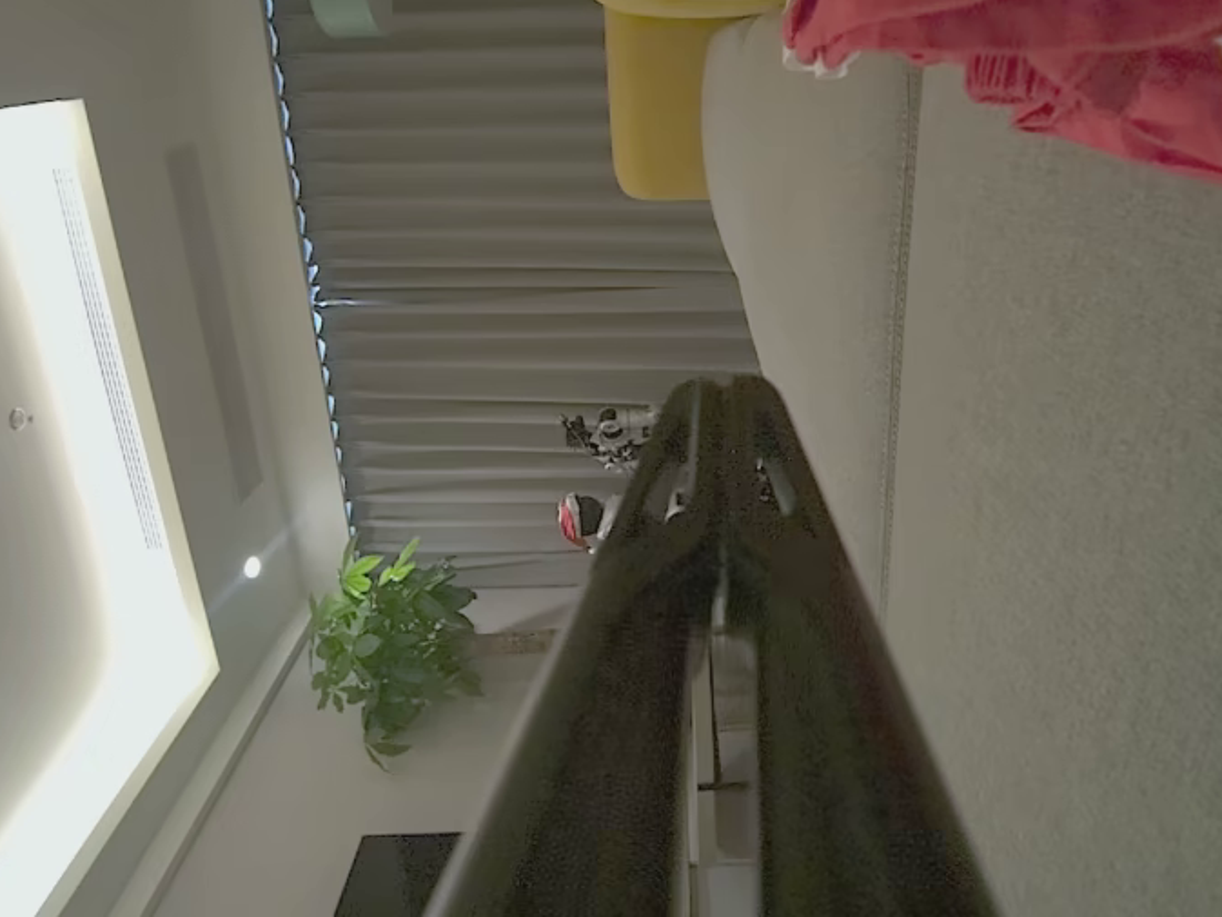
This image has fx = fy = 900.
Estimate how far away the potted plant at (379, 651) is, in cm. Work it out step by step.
True span ≈ 70.8 cm
Endpoints: (324, 707), (456, 575)
Span in the image = √((456 - 324)² + (707 - 575)²) = 187 px
Distance from the camera = focal length · true span / span in the image = 900 · 70.8 / 187 = 340.7 cm
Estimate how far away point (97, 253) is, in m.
2.878
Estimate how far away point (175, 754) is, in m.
3.241
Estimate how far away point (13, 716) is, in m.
2.629
